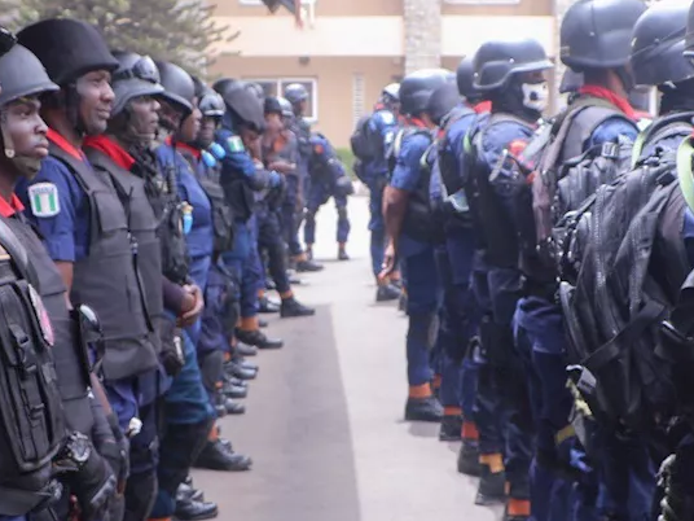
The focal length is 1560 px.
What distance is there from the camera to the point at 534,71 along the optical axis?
27.2 feet

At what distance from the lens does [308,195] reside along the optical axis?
23061mm

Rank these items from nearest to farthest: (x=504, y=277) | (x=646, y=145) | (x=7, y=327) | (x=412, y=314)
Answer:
1. (x=7, y=327)
2. (x=646, y=145)
3. (x=504, y=277)
4. (x=412, y=314)

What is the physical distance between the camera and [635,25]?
6.20 m

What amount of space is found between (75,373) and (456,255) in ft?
18.9

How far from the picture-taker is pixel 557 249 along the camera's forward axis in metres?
5.38

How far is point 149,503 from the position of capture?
6476 mm

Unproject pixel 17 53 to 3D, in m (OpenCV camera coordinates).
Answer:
(-1.01, -0.64, 4.80)

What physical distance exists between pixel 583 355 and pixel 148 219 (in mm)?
2099

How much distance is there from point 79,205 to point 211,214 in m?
3.24

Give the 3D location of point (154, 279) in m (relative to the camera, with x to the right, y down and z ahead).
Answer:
(-0.75, 0.07, 6.03)

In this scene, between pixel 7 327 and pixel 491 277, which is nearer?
pixel 7 327

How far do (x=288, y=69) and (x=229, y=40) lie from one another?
1045 centimetres

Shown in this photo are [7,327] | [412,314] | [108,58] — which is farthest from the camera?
[412,314]

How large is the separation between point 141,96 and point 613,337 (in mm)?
2816

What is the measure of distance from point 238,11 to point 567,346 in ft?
121

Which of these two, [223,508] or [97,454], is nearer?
[97,454]

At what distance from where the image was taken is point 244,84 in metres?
13.5

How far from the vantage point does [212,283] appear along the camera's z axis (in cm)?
944

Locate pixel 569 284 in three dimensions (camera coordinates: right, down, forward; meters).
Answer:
(0.73, 0.08, 5.10)

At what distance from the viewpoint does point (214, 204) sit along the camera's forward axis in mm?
9761

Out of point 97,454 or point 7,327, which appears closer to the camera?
point 7,327

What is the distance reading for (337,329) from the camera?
17064 millimetres
